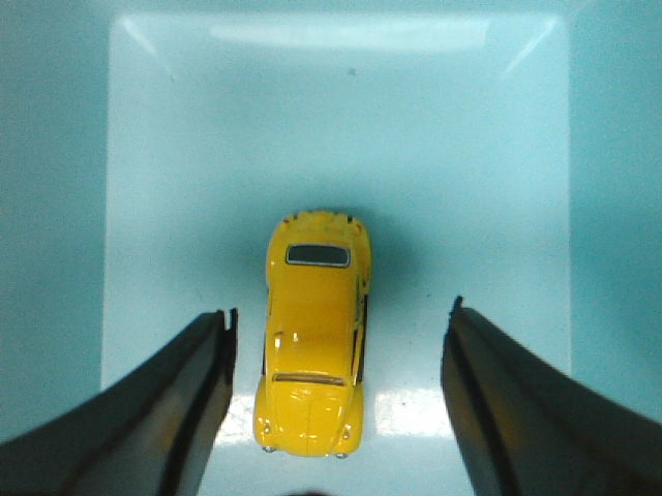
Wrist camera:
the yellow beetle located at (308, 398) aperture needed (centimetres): 4
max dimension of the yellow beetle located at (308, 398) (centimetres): 11
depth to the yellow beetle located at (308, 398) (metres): 0.21
